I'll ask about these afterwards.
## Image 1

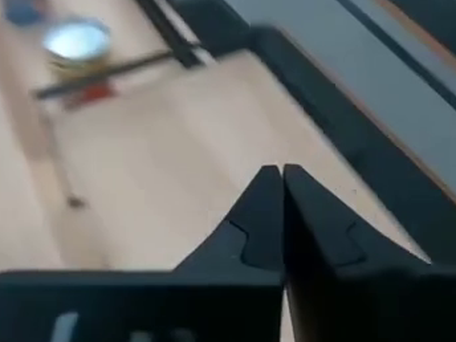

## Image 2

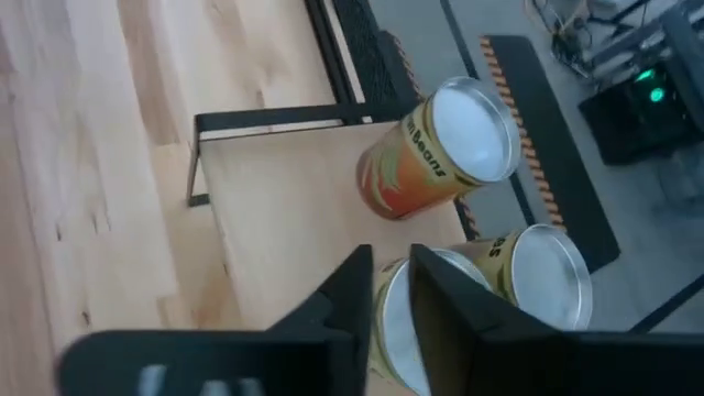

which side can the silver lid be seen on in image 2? right
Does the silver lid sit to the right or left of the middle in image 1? left
